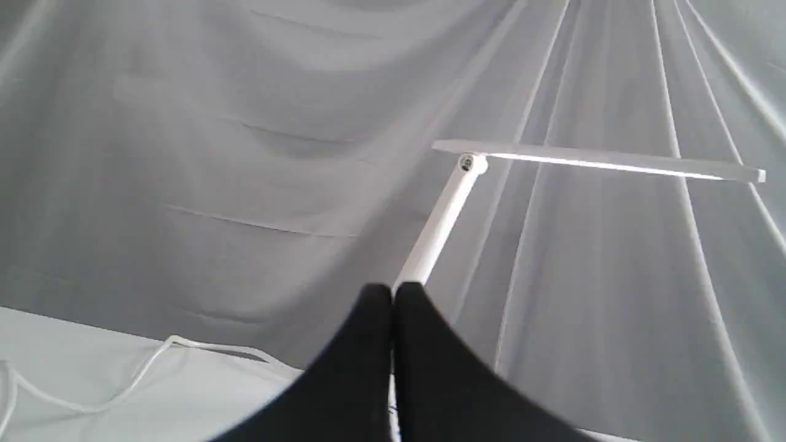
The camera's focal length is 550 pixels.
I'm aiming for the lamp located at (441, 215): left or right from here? Right.
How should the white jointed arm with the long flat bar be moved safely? Hold it firmly near the joint and swing it slowly, without yanking on the flat bar.
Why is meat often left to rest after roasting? So it keeps its juices
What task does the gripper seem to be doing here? No clear task can be made out, as the dark gripper is not visibly holding anything.
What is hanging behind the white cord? A pale grey curtain-like sheet of fabric hangs behind the cord.
